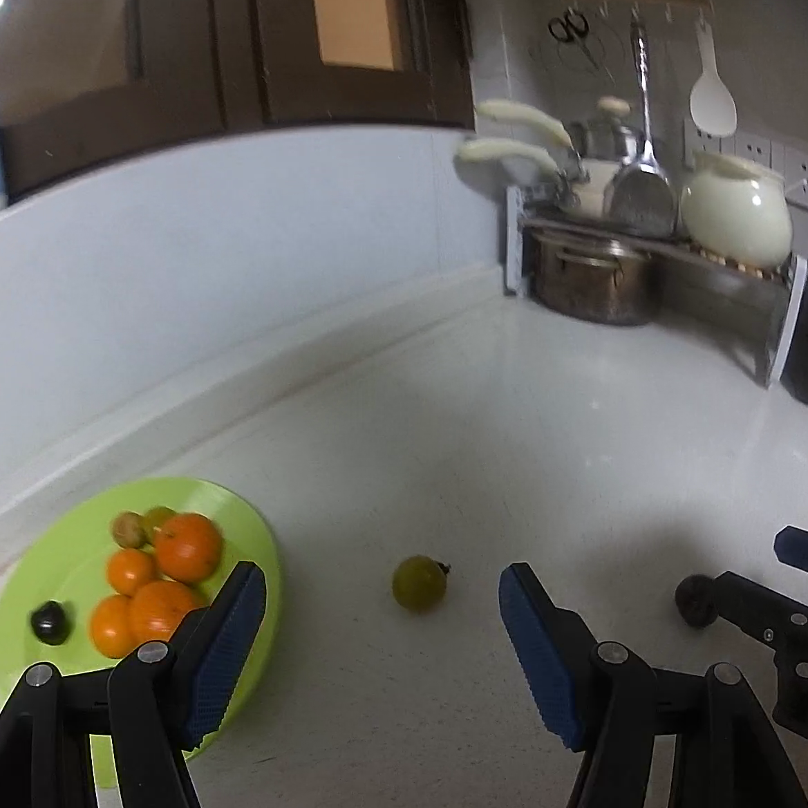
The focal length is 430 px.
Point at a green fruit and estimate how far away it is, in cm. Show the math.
Pixel: (419, 583)
Endpoints: (391, 580), (447, 589)
Size in the image = sqrt((447 - 391)**2 + (589 - 580)**2) = 57 px
Physical size ~ 2.8 cm
Depth = focal length * physical size / size in the image = 430 * 2.8 / 57 = 21.1 cm
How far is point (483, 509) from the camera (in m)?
0.262
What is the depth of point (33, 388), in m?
0.236
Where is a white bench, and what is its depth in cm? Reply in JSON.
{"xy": [560, 419], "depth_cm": 32.9}
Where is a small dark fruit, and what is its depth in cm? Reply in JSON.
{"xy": [50, 621], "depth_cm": 18.2}
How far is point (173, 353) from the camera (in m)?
0.313
